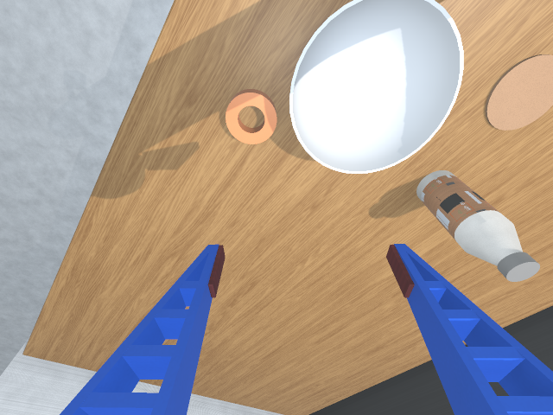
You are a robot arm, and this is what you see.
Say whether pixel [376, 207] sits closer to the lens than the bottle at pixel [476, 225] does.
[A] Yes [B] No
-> B
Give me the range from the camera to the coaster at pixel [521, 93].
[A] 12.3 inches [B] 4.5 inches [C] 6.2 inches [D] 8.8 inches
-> A
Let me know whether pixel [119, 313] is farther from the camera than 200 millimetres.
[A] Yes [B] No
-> A
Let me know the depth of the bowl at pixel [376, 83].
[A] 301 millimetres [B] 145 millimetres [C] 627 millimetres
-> A
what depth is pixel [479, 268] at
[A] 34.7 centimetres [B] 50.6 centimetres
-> B
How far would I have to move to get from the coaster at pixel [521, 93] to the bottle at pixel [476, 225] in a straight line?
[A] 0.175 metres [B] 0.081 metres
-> A
